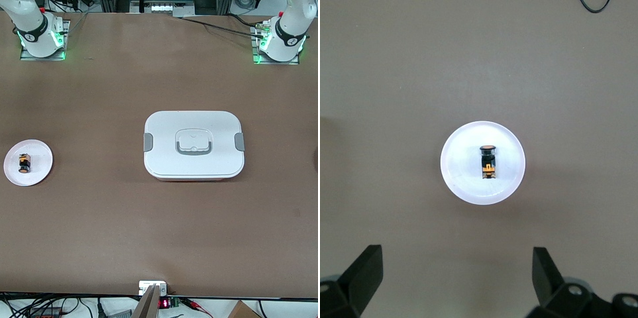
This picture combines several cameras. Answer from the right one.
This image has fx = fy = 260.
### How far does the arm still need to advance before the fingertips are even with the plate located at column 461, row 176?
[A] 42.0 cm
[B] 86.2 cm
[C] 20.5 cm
[A] 42.0 cm

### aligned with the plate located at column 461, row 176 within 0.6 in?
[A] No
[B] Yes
[A] No

